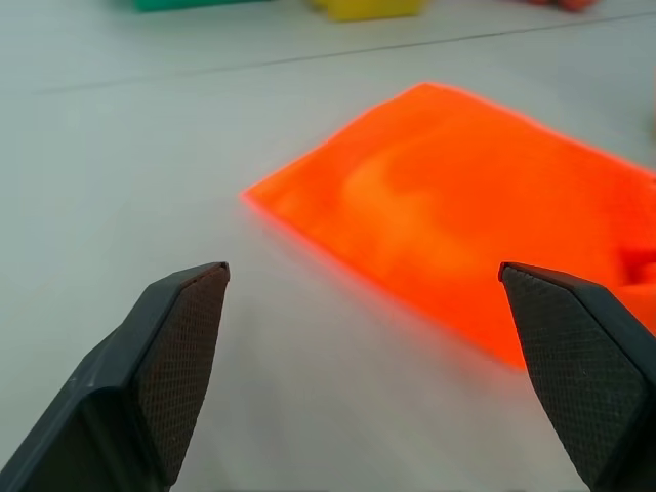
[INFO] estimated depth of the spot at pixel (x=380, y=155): 20.8 centimeters
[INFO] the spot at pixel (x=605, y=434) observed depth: 6.4 centimeters
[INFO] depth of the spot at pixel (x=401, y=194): 18.9 centimeters
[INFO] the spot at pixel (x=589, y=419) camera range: 6.8 centimeters
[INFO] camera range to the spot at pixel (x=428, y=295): 16.3 centimeters
